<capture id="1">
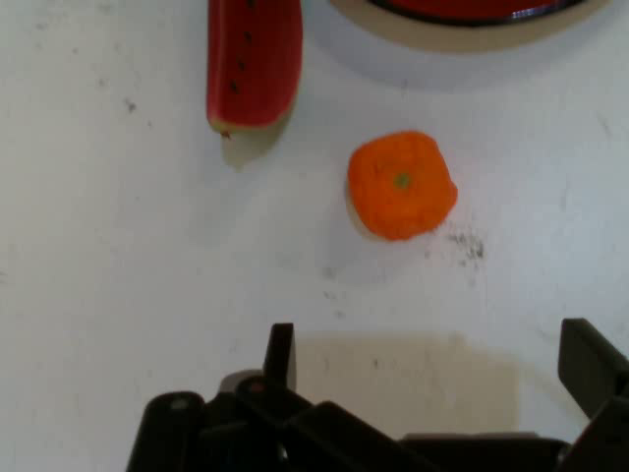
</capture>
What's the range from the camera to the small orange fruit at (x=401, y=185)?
32.6 cm
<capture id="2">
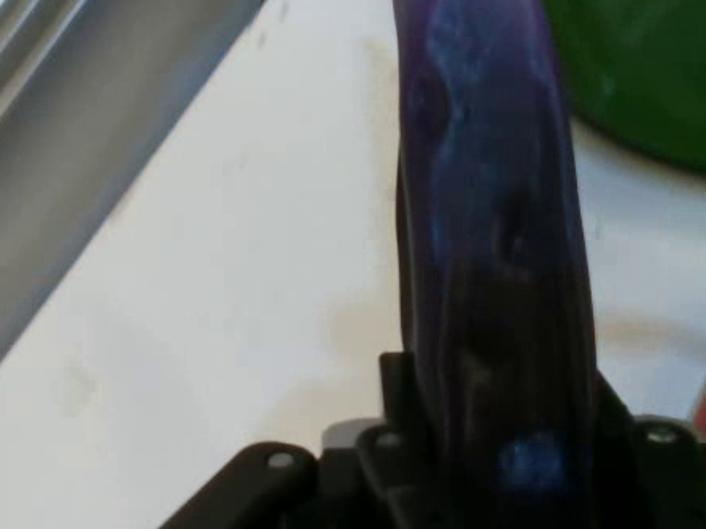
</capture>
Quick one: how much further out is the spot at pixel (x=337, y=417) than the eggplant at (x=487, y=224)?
23.7 cm
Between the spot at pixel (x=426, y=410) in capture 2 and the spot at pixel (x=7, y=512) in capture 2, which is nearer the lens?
The spot at pixel (x=426, y=410) in capture 2
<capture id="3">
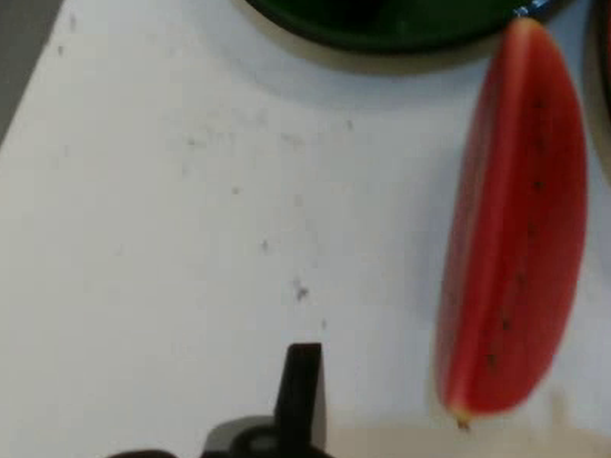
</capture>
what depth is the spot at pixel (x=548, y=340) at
36.1 cm
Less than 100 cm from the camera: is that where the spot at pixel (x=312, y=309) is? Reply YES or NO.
YES
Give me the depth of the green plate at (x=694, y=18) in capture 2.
36.7 cm
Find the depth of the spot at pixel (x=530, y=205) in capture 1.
34.3 cm
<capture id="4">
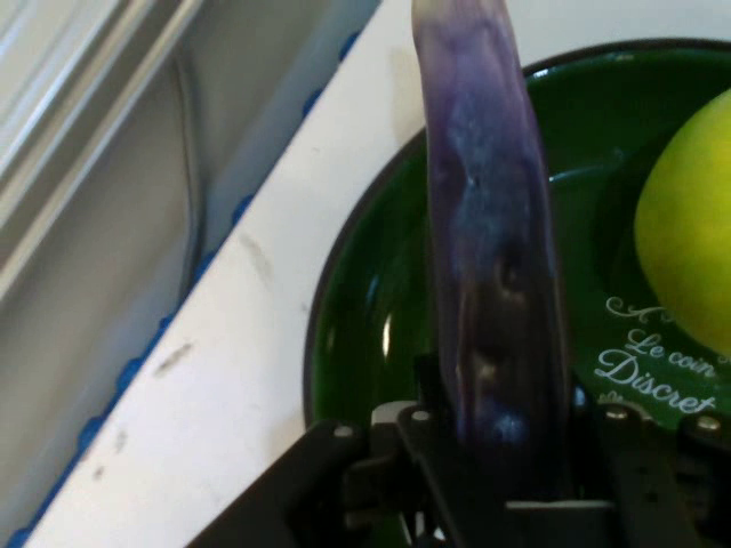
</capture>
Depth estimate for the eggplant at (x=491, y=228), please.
15.1 cm
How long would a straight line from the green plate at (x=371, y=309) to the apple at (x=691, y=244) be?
11.1 cm
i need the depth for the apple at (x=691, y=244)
18.6 cm
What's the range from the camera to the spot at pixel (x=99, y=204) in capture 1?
40.8 cm
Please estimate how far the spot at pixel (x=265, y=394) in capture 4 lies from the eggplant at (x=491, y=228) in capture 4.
15.3 cm
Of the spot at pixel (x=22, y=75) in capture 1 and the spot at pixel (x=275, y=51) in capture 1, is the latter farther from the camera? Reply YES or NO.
NO
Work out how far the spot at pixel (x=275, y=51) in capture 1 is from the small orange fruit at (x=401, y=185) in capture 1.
10.5 cm
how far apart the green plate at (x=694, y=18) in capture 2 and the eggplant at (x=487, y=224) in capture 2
26.0 cm
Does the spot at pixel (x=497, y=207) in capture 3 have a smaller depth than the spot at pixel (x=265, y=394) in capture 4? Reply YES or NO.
NO
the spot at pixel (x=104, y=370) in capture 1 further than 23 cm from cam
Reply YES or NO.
YES
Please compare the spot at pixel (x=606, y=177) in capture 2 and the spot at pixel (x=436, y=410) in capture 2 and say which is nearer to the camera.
The spot at pixel (x=436, y=410) in capture 2
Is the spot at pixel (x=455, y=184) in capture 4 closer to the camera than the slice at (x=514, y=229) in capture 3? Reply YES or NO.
YES
